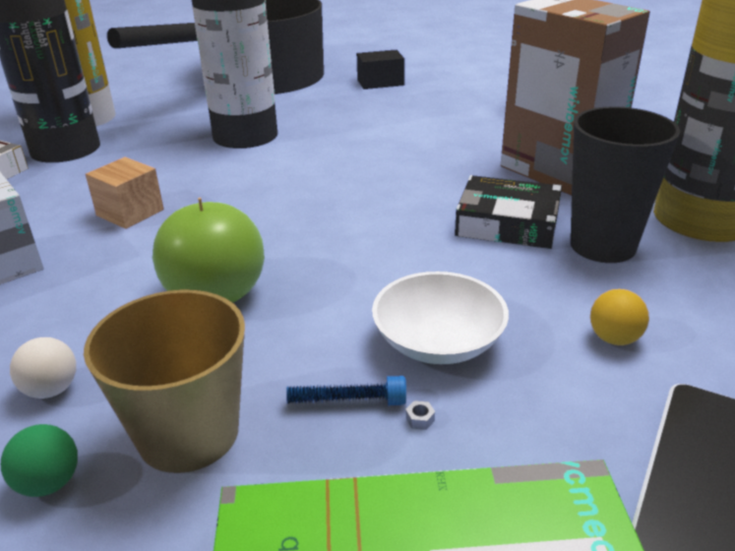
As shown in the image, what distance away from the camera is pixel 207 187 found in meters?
0.72

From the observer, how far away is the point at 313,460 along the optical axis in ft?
1.39

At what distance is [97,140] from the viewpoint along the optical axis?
80.8 centimetres

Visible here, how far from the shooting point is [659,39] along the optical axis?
1.11m

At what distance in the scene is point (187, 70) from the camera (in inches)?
40.66

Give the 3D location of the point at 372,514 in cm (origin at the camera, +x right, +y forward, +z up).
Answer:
(0.2, 33.3, -11.2)

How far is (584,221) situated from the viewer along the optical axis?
58.0cm

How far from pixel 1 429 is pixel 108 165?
0.961ft

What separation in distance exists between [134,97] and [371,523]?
77.3 cm

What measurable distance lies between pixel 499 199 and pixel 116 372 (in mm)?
361

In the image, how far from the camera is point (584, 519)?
0.33m

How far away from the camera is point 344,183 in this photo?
72.4cm

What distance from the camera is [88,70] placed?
0.83 m

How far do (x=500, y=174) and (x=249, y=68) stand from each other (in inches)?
11.38

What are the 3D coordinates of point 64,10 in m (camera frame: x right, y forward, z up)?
(-0.310, 0.725, 0.271)

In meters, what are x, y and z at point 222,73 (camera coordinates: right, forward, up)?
(-0.154, 0.753, 0.215)

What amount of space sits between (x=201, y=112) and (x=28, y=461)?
23.39 inches

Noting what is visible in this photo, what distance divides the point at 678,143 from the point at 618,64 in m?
0.09
